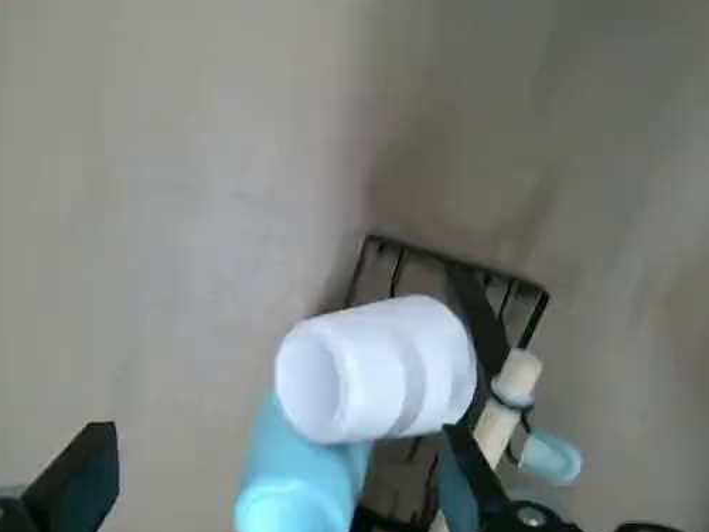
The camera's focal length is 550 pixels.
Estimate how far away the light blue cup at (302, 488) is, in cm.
27.0
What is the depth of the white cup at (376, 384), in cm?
26.5
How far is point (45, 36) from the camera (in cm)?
36.3
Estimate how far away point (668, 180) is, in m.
0.351
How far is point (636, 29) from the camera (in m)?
0.330
